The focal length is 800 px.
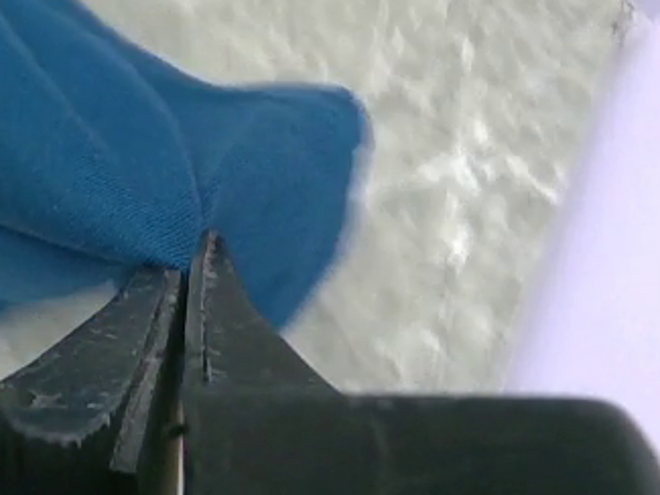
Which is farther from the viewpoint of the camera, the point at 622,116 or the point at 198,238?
the point at 622,116

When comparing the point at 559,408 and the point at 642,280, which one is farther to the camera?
the point at 642,280

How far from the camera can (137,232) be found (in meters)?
0.144

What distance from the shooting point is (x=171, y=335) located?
9.8cm

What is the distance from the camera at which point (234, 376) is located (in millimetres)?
83

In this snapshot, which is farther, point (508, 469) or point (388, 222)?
point (388, 222)

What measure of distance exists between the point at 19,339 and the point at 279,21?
0.240 m

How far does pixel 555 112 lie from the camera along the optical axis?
0.590 m

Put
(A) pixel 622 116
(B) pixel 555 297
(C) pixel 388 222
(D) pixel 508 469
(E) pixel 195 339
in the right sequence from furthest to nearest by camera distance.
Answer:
(A) pixel 622 116, (B) pixel 555 297, (C) pixel 388 222, (E) pixel 195 339, (D) pixel 508 469

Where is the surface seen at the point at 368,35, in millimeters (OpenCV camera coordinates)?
(25, -136, 509)

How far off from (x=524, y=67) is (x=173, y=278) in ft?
1.672

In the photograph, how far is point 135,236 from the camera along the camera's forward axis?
0.474 ft

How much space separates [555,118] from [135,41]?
0.316 metres

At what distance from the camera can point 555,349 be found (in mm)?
538

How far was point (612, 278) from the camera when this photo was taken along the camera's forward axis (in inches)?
21.31

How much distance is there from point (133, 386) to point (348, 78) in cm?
43.3

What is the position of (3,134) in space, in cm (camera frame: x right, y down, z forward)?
(-6.6, -2.2, 15.2)

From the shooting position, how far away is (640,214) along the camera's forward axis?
55.6 cm

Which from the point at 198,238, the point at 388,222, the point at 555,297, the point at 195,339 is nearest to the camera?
the point at 195,339

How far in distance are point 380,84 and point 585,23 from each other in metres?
0.213

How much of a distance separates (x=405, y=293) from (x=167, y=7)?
0.718 feet

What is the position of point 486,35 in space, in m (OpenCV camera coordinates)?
(0.109, -0.150, 0.566)

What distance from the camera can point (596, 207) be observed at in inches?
23.08
